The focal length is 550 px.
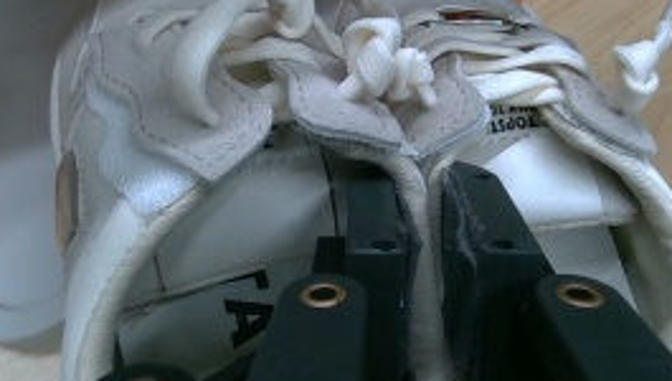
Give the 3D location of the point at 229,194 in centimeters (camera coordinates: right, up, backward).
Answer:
(-1.9, -0.1, -9.8)

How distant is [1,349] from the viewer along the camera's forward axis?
17.8cm

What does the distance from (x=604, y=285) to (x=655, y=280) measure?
5.6 cm

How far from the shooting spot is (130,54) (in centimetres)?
10.5

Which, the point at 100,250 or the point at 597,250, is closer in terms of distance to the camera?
the point at 100,250

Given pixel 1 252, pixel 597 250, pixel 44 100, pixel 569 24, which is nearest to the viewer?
pixel 597 250

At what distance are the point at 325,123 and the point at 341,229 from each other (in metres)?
0.021

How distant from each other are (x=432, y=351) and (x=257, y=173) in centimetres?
4.2

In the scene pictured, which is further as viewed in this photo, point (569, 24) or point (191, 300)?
point (569, 24)

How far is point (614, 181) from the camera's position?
0.116 metres

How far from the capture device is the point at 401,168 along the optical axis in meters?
0.098

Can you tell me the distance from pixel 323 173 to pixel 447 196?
2.3cm

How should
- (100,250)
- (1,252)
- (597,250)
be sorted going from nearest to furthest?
(100,250) → (597,250) → (1,252)

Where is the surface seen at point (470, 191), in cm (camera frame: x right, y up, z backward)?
(2.2, 0.0, -9.1)

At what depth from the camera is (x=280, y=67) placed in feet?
0.324

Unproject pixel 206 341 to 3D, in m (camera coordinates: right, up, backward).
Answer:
(-0.023, -0.027, -0.101)

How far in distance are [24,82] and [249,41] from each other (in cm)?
15.9

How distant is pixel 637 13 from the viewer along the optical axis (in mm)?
256

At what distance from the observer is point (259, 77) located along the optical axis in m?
0.102

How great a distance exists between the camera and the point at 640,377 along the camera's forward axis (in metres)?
0.055

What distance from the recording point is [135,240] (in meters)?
0.086

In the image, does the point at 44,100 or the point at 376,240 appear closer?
the point at 376,240

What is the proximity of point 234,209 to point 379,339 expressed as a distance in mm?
36
